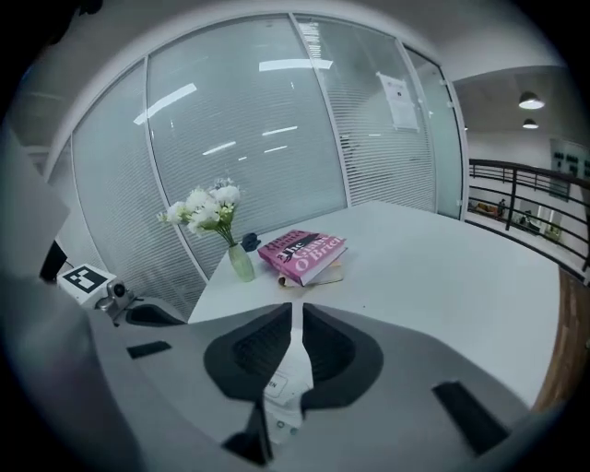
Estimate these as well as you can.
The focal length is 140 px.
Q: Depth reading at the surface at <298, 189>? Roughly is fine. Spell it out.
A: Thirty-two inches.
Q: Tell me the distance from the viewpoint to the surface at <191, 176>. Roughly is fine. Spell it out.
A: Twenty-six inches.
Q: distance camera the surface at <302, 162>
Roughly is fine. Spell it out.
A: Thirty inches.
Q: What depth does the camera see the surface at <410, 131> at? Roughly is fine. Spell it out.
A: Thirty-one inches.
Q: What depth would a depth sensor at the camera report for the surface at <294, 206>? Roughly is fine. Spell it out.
A: Thirty-three inches.
Q: Please tell me the depth of the surface at <192, 180> as seen from the camera. Roughly is fine. Spell it out.
A: Twenty-six inches.
Q: What is the distance between the surface at <298, 189> and the surface at <192, 180>, measured point to point? Roughly is fine. Spell it out.
A: Twenty-five inches.
